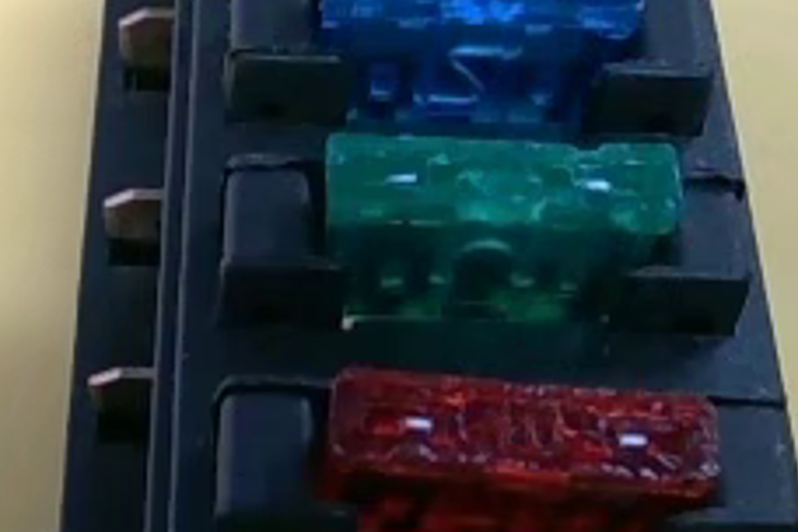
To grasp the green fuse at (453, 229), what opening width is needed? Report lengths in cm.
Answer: Roughly 1.1cm.
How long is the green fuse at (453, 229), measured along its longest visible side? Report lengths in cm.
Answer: Roughly 2.1cm.
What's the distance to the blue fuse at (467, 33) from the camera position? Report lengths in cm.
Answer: Roughly 9.3cm.
